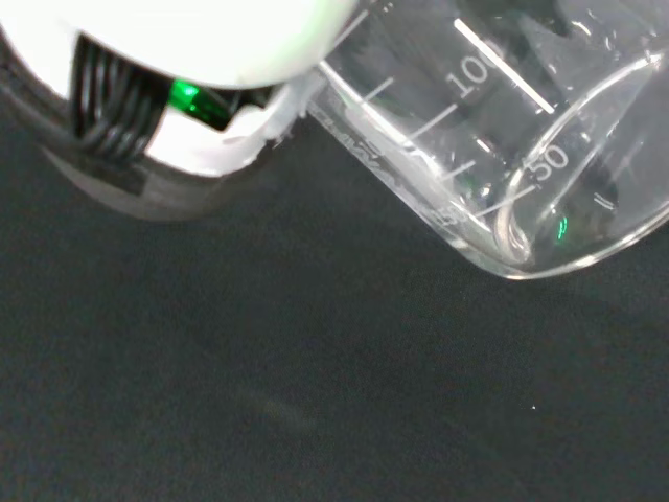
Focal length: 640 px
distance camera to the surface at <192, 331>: 8.9 inches
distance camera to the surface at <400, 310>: 9.3 inches
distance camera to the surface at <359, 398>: 8.9 inches
